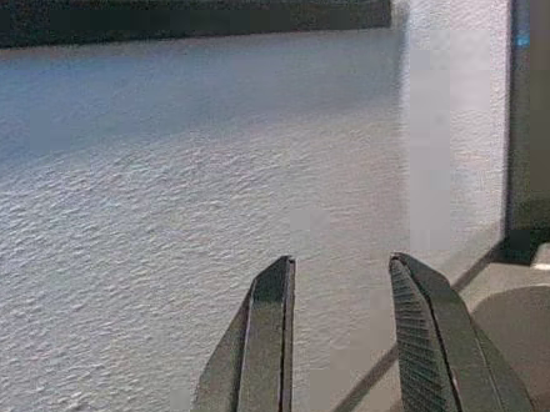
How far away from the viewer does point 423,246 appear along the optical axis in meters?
0.553

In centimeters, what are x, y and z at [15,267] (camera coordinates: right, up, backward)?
(-12.8, -3.0, -25.2)

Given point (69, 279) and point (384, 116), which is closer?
point (69, 279)

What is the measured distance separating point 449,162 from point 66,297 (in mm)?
416

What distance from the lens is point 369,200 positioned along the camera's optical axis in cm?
47.5

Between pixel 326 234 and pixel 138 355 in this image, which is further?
pixel 326 234

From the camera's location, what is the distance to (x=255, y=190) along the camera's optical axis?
1.200 feet

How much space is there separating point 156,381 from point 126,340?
38mm

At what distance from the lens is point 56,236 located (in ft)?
0.871

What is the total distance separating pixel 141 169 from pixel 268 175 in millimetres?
105

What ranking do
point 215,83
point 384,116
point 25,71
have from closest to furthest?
1. point 25,71
2. point 215,83
3. point 384,116

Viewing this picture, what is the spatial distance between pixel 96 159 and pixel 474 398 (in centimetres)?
24.7

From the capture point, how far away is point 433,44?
0.506 m

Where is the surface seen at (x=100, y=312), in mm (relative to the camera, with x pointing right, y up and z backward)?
(-98, -60, -287)

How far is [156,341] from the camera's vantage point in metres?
0.316

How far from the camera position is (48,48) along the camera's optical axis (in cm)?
25.0

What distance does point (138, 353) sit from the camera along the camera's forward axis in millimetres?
307

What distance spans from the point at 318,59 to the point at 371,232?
176 millimetres

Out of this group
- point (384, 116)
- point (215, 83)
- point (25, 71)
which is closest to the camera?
point (25, 71)

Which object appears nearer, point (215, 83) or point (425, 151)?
point (215, 83)

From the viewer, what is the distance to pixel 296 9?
37.1 centimetres

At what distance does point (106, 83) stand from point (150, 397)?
191mm

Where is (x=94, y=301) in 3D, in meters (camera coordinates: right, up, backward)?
(-0.100, -0.053, -0.284)
